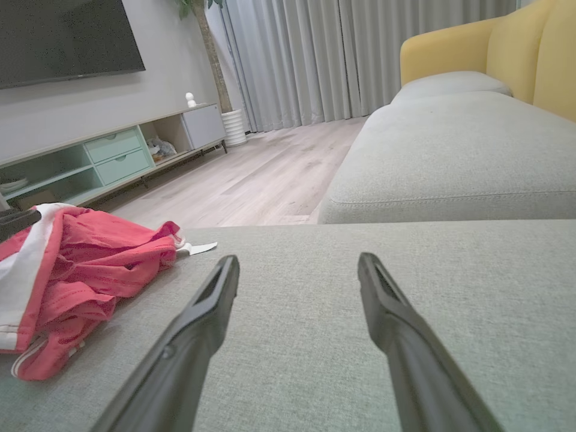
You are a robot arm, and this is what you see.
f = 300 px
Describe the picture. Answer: A gripper reaches over a grey cushioned surface with a crumpled red and white garment on it, in a living room with a TV, a low cabinet, a plant and curtains.
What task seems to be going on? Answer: Picking up or tidying clothing
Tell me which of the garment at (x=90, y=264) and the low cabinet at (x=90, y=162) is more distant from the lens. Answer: the low cabinet
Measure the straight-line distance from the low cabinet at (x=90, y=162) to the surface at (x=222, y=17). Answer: 2.60 m
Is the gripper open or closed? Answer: The gripper is open.
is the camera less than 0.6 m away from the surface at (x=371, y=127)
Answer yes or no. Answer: no
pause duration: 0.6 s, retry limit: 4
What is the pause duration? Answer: 0.6 s
